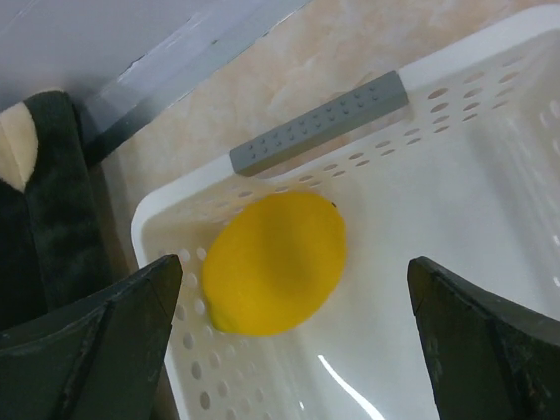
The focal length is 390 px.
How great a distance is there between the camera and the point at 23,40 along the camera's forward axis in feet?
0.788

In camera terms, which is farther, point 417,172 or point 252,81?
point 252,81

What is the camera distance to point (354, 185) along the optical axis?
234 millimetres

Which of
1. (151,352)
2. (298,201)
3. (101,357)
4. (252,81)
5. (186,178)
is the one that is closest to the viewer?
(101,357)

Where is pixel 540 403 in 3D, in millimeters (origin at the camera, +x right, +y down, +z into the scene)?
(47, 35, 68)

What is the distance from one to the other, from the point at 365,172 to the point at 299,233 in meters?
0.058

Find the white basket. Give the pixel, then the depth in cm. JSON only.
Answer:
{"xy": [468, 176], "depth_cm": 21.1}

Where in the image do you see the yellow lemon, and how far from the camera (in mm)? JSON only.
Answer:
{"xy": [269, 260], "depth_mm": 201}

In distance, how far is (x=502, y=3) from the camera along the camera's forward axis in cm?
21.3

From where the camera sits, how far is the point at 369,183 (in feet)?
0.760

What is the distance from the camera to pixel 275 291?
20.2cm

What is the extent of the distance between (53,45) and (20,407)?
252 mm

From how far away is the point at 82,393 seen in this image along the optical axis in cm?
8.3

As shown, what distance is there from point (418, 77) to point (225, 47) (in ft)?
0.589

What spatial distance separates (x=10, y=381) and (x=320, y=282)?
159mm

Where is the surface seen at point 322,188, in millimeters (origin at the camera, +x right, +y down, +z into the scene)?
(25, -12, 232)

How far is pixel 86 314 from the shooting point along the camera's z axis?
9.2 centimetres

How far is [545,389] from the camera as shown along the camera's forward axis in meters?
0.066

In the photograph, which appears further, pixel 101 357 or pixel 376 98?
pixel 376 98
